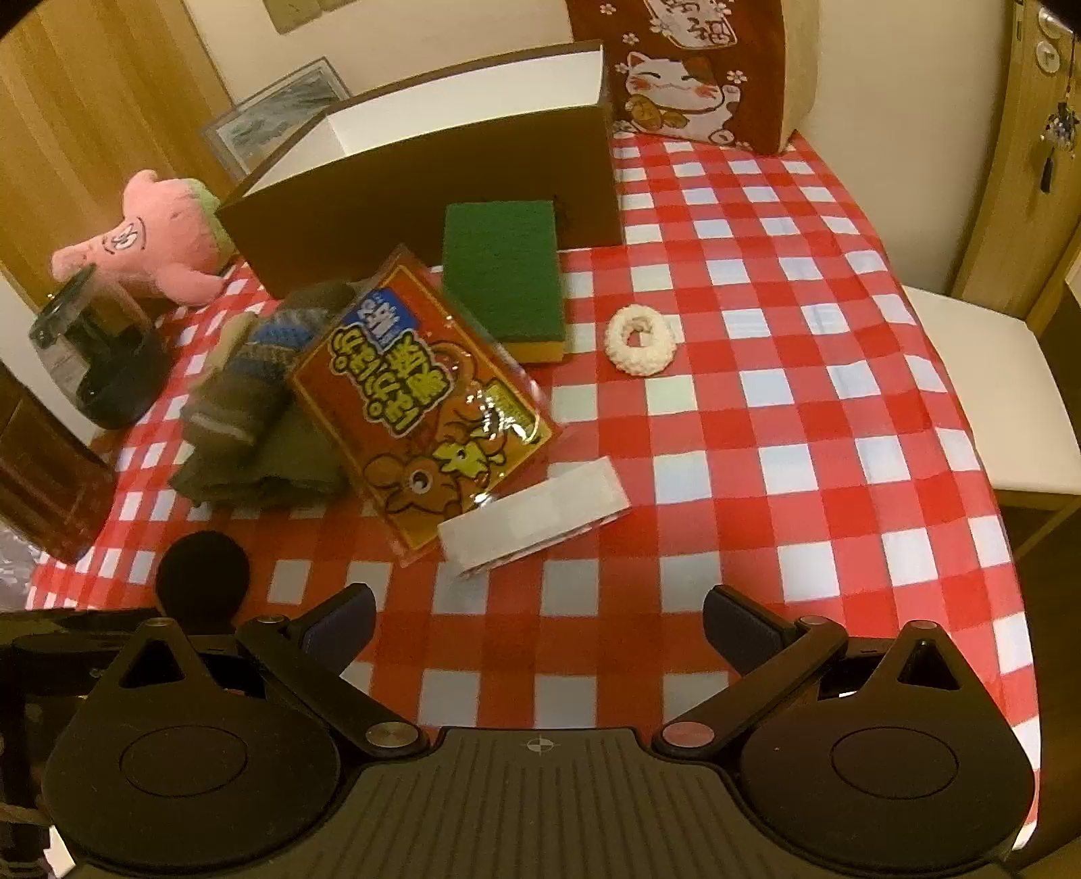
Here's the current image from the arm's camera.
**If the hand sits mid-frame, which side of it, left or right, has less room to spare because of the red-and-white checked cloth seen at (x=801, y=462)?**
right

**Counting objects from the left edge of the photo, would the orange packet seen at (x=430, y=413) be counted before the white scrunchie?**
yes

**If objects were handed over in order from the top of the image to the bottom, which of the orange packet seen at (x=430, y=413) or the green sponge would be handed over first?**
the green sponge

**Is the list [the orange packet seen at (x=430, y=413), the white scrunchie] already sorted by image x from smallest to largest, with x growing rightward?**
yes

